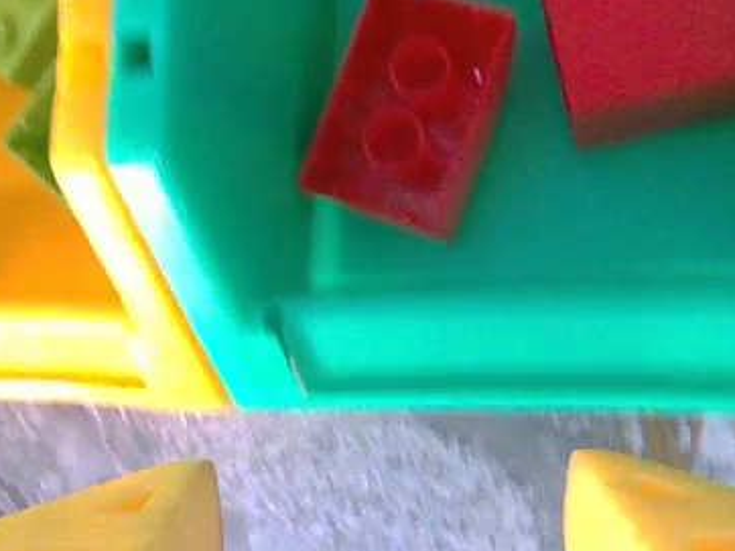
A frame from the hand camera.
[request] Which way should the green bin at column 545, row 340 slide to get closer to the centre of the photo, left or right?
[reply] left
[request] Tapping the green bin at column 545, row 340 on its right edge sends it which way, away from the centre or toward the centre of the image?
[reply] toward the centre
